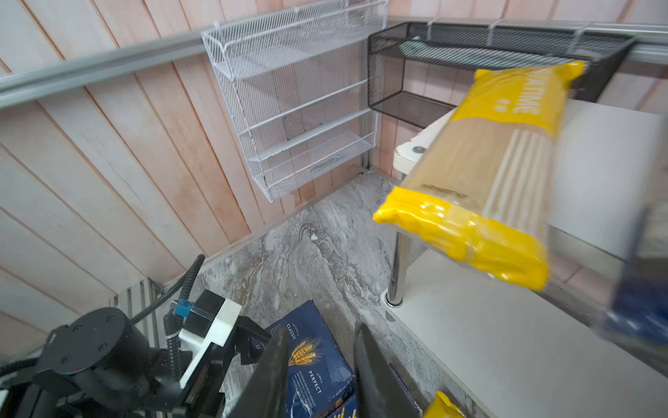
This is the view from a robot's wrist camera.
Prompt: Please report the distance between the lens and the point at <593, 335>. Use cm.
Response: 33.9cm.

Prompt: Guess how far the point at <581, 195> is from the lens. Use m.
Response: 0.162m.

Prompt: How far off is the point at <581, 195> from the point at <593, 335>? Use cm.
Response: 33.5cm.

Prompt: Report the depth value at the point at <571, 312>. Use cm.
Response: 41.6cm.

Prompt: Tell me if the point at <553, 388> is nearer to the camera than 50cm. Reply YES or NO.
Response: YES.

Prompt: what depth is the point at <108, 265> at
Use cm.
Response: 53.9cm.

